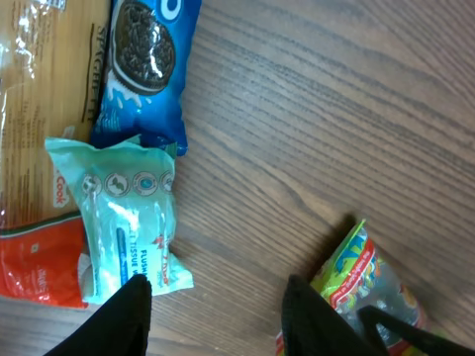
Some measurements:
If the gripper were directly over the orange cracker pack at (30, 43) but should be over the blue Oreo pack at (153, 24), which way should it shift to correct the error, right or left?
Answer: right
Suppose the image were accidentally flipped horizontally. Would the orange cracker pack at (30, 43) then show up to the right or left of the blue Oreo pack at (153, 24)?
Answer: right
